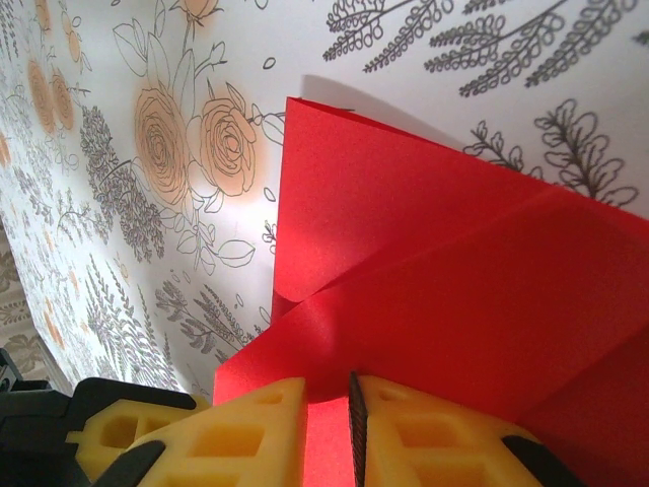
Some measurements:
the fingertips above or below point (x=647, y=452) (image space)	above
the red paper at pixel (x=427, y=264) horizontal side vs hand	right
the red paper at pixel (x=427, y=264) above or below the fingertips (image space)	above
